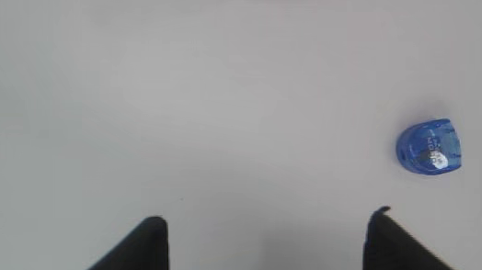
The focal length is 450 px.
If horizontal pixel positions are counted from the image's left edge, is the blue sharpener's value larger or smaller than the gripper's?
larger
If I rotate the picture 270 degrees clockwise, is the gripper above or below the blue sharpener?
below
